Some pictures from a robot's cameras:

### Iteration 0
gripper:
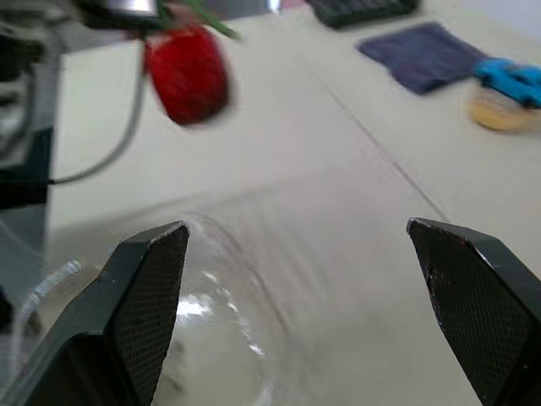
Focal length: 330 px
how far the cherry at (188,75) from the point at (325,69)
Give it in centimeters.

47.3

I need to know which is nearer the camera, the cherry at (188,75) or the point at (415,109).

cherry at (188,75)

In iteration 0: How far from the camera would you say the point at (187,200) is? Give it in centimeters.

36.7

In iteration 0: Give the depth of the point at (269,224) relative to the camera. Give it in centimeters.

33.7


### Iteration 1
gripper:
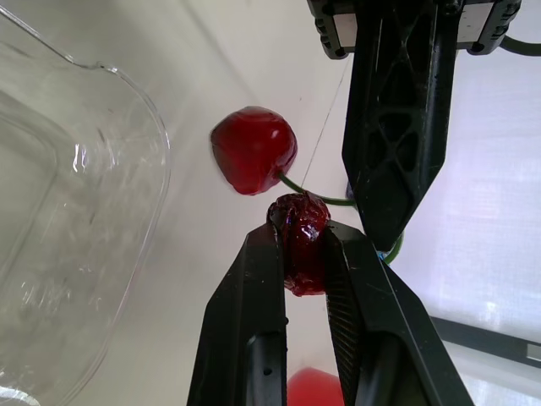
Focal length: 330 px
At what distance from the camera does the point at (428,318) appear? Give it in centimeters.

6.1

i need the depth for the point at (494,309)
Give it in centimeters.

66.0

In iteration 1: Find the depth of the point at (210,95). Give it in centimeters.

27.1

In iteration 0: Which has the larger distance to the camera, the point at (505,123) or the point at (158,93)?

point at (505,123)

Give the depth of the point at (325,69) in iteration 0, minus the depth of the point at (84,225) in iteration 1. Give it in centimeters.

32.6

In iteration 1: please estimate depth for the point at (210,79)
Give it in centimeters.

27.1

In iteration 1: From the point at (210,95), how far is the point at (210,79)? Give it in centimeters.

1.3

